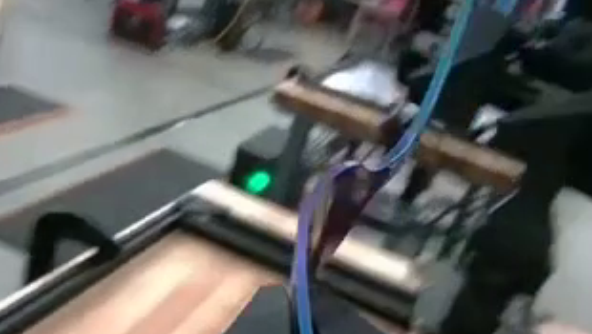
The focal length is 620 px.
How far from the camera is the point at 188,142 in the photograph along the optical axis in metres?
3.630

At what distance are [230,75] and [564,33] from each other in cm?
509.6

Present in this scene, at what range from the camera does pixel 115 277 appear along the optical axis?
0.624 meters

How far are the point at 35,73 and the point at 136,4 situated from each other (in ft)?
4.710

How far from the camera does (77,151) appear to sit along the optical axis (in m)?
3.079

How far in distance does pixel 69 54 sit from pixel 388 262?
4310mm

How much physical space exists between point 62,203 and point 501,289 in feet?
7.248

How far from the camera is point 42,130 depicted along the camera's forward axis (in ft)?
10.458

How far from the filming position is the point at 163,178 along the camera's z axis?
10.006ft

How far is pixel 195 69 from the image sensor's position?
5.203 meters

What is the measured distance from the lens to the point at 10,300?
0.513 meters

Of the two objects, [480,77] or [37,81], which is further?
[37,81]

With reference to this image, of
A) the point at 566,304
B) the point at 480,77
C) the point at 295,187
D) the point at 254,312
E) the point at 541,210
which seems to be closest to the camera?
the point at 254,312

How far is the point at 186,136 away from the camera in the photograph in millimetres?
3689

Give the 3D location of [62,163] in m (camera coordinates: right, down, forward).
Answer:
(-1.122, -0.019, 2.880)

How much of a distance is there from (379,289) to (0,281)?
1.606 m

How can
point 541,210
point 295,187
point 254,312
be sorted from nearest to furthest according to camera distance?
1. point 254,312
2. point 541,210
3. point 295,187

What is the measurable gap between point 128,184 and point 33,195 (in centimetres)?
48.4

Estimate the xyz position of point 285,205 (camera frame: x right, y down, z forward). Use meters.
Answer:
(-0.038, 0.126, 2.010)

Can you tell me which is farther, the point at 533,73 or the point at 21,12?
the point at 21,12

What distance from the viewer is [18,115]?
328.9 cm

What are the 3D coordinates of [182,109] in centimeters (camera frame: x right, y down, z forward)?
(-77.2, -38.2, 415.5)

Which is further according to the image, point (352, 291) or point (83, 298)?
point (352, 291)
